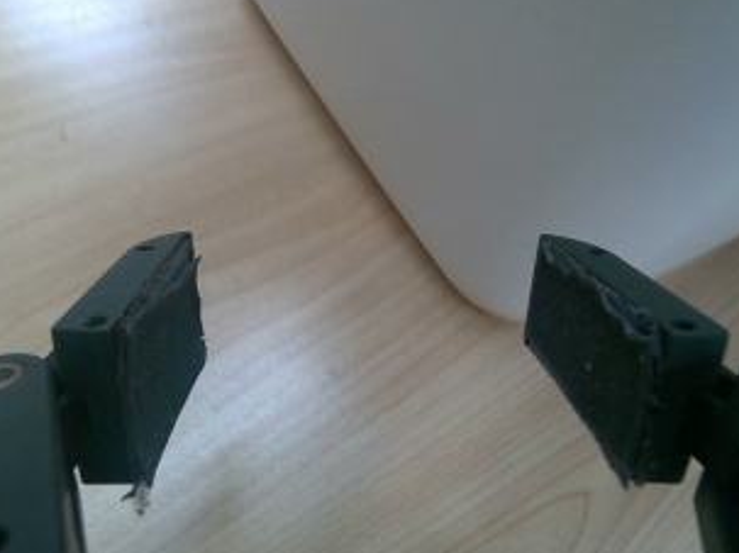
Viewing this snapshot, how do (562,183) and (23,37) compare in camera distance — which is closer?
(562,183)

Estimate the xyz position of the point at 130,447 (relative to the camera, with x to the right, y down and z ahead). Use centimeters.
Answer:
(-3.5, 2.5, 7.4)

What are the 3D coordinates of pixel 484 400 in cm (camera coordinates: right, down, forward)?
(3.7, 4.1, 17.5)

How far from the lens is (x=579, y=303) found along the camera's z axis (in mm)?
95

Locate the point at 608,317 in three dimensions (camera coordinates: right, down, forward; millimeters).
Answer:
(38, 7, 86)

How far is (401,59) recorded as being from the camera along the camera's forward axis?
16.1cm

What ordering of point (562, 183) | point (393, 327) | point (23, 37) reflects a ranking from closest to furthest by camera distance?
point (562, 183), point (393, 327), point (23, 37)

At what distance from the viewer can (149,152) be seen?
19.9 cm

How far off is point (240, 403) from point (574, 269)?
0.345 ft

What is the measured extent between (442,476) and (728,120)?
115 mm

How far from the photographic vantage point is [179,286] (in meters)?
0.092

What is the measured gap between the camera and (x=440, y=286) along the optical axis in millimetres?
195

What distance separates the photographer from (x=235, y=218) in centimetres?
19.2

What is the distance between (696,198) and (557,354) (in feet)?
0.181

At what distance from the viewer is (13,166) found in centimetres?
18.3

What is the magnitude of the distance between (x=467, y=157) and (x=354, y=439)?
3.52 inches

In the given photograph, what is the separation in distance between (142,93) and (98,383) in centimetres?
17.9

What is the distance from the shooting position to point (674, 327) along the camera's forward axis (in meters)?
0.077

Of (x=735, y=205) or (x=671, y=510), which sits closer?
(x=735, y=205)

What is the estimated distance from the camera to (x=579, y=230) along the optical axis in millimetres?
138

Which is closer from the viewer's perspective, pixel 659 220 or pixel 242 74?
pixel 659 220

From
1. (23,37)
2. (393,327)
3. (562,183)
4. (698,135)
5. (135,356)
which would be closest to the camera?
(135,356)
